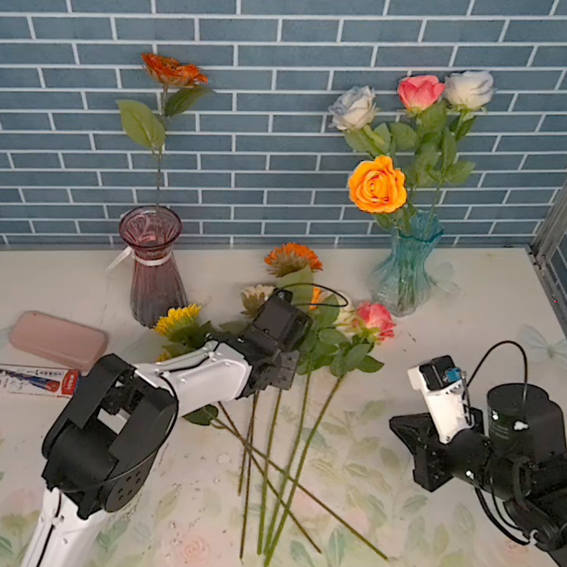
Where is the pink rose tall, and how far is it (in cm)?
(428, 142), 97.0 cm
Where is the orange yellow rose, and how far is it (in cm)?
(375, 185), 82.7 cm
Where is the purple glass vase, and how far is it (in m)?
(153, 230), 1.011 m
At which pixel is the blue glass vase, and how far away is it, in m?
(403, 281), 1.083 m
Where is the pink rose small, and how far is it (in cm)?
(374, 323), 106.6 cm
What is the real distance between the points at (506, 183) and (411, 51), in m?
0.358
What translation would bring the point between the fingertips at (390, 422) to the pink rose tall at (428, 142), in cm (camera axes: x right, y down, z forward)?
10.5, -40.9, 17.4
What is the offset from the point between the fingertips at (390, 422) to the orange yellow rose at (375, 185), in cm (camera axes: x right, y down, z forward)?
-1.2, -31.3, 3.1
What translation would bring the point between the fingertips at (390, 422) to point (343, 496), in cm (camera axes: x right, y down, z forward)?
-3.8, 13.4, 11.9
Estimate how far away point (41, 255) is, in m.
1.244
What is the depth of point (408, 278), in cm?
107.4
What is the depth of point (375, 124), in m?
0.924
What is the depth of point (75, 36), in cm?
93.3
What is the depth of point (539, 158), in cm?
111.5
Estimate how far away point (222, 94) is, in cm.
100.1
